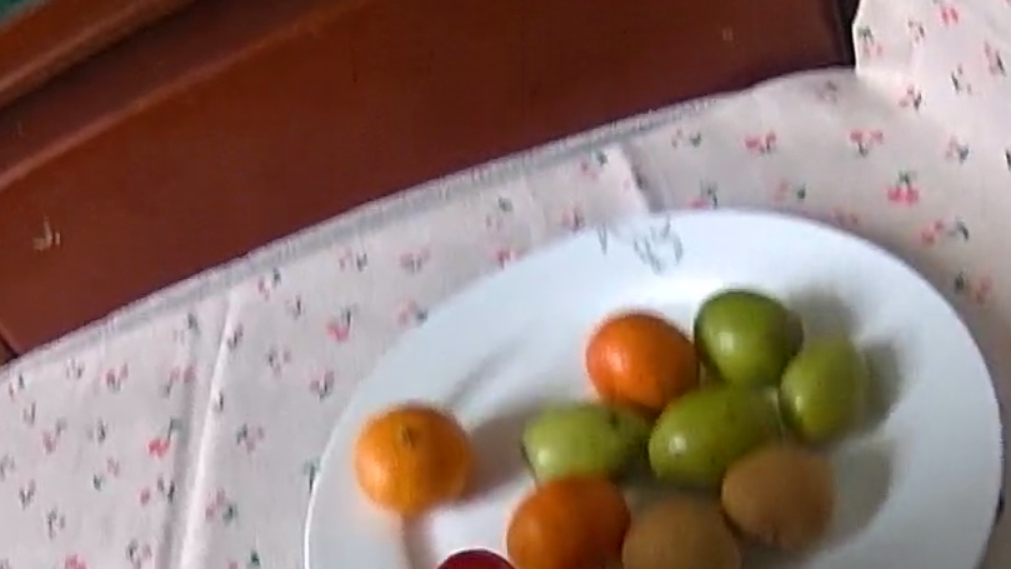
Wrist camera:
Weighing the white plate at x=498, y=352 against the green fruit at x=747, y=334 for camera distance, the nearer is the green fruit.
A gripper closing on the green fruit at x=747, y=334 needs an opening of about 30 millimetres.
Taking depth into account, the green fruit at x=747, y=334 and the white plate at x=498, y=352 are 95 millimetres apart.
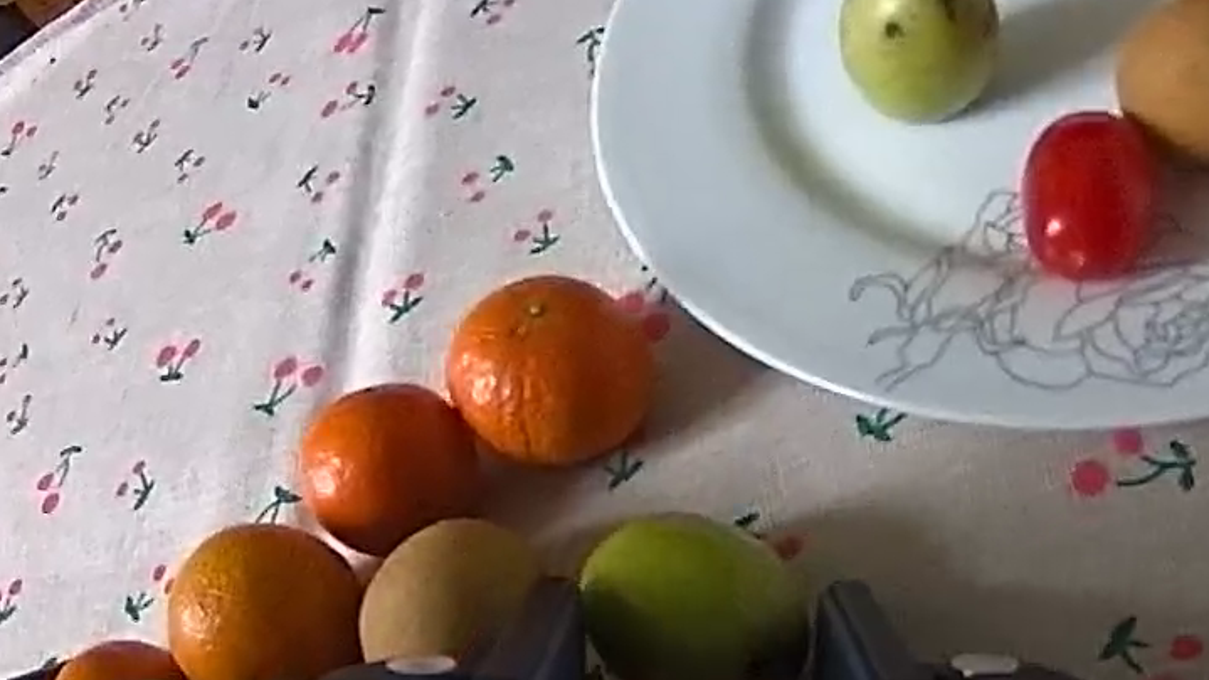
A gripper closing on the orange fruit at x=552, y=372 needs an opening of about 33 millimetres.
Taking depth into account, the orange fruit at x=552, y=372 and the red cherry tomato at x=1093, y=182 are 87 millimetres apart.
